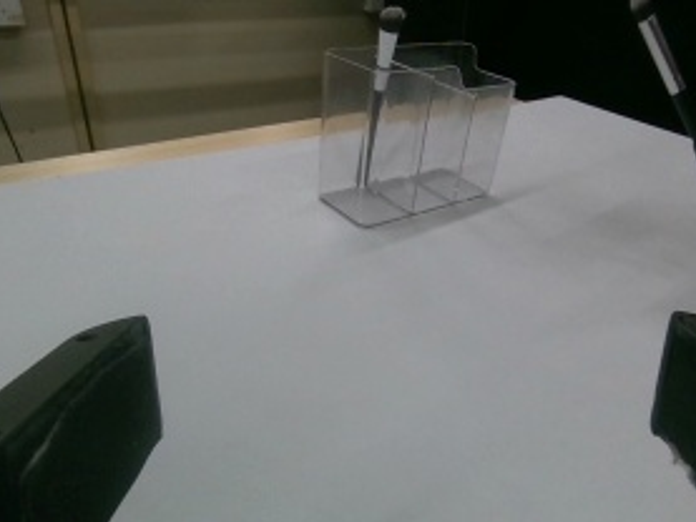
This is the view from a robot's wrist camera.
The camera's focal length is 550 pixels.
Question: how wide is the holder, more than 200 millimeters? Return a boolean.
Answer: False

